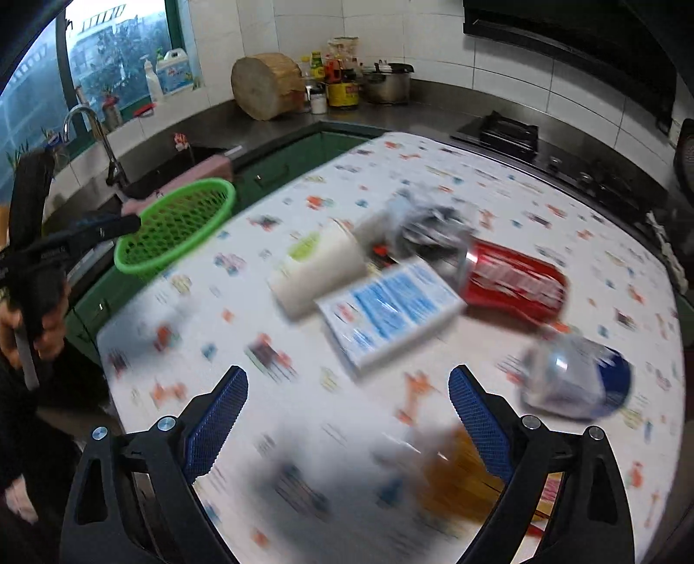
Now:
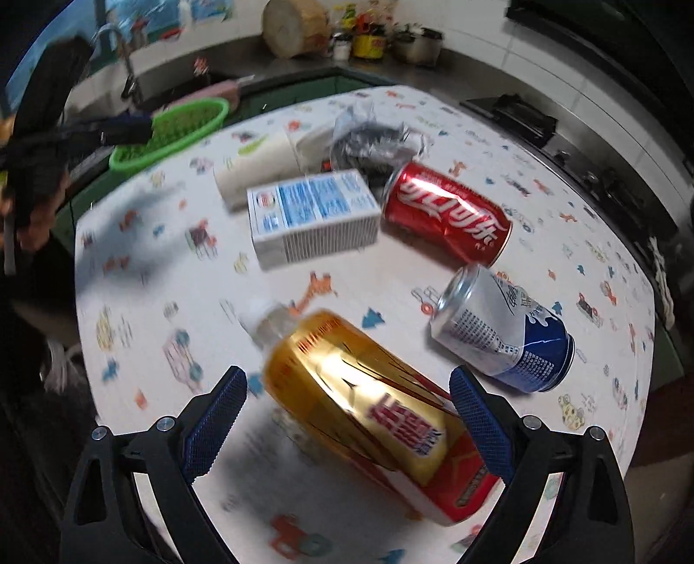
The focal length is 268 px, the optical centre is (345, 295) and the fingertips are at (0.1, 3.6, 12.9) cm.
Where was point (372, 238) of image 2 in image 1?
[452, 324]
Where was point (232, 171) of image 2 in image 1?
[292, 279]
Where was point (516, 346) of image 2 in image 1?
[598, 393]
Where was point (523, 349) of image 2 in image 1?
[603, 392]
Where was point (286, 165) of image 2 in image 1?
[352, 267]
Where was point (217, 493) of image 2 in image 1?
out of view
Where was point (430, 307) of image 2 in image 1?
[515, 375]
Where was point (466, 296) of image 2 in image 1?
[559, 369]
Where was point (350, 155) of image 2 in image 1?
[412, 242]
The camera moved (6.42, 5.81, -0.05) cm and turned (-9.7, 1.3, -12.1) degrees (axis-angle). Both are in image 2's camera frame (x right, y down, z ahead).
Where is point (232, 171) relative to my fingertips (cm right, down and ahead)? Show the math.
Match in image 1: (292, 279)
Lens distortion: too large to triangulate
Depth ≈ 21.6 cm
Right of the camera ≈ -10.7 cm
Down from the camera ≈ -11.7 cm
Offset = (right, down, depth) - fingertips = (-10.7, -11.7, 21.6) - (0.1, 3.6, 12.9) = (-10.8, -15.3, 8.7) cm
Between the fingers? no
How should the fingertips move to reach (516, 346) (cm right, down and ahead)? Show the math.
Match in image 1: (598, 393)
Lens distortion: too large to triangulate
Depth ≈ 14.5 cm
Right of the camera ≈ 11.0 cm
Down from the camera ≈ 3.3 cm
Offset = (right, down, depth) - fingertips = (11.0, 3.3, 14.5) - (0.1, 3.6, 12.9) = (10.9, -0.3, 1.6) cm
Between the fingers? no
